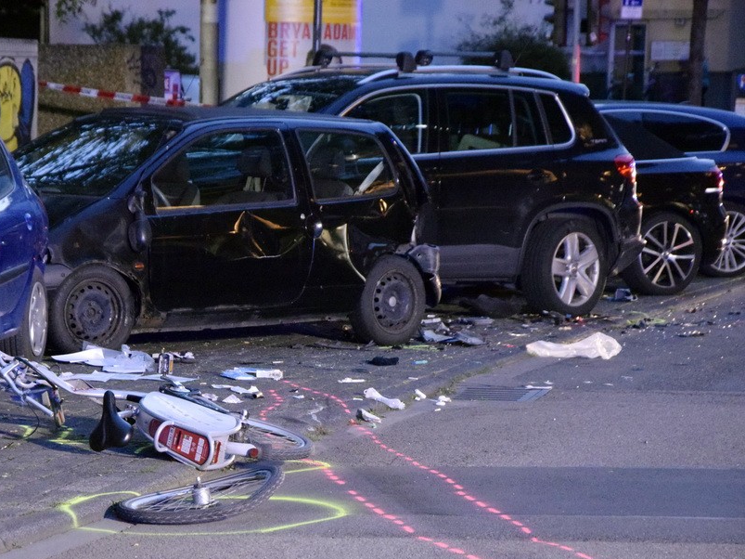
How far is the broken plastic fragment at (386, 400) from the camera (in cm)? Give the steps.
Edge pixels: (364, 391), (405, 407)
Real span ≈ 27.3 cm
Span in pixels = √((405 - 364)² + (407 - 391)²) = 44 px
Focal length ≈ 2790 px
Depth = focal length × real span / span in pixels = 2790 × 27.3 / 44 = 1731.1 cm
